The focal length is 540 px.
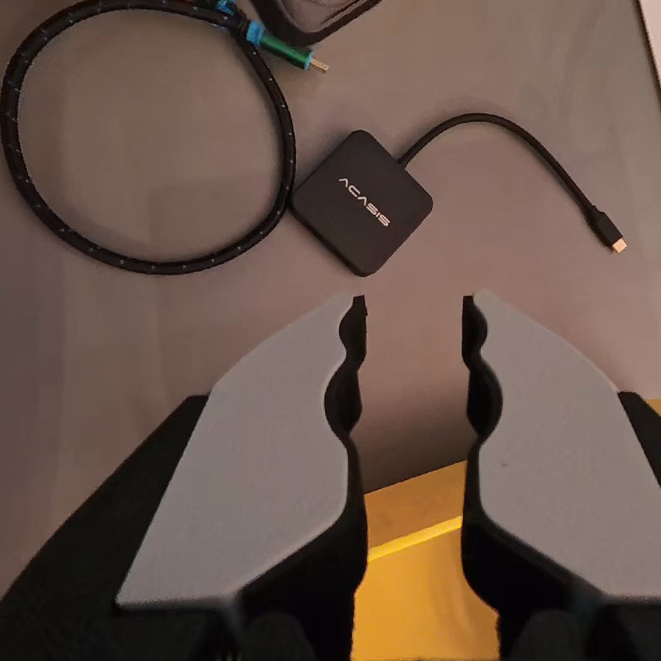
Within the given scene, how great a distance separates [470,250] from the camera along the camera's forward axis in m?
0.315

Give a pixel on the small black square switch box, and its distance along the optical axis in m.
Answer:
(362, 203), 0.293 m

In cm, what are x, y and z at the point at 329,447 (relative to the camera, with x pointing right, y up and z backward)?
(0.1, -1.8, -8.5)

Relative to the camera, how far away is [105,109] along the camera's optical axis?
0.957ft

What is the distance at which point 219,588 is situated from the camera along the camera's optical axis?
6.7cm

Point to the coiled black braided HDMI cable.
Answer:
[84, 224]

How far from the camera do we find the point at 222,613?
6.6 centimetres

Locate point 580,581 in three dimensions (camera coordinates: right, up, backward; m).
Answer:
(0.031, -0.030, -0.061)

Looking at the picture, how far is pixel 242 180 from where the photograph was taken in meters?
0.300

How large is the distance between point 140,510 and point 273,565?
0.072 ft

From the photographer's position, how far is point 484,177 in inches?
12.48

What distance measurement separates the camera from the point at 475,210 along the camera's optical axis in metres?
0.316

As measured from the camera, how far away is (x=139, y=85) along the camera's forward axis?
0.964 ft
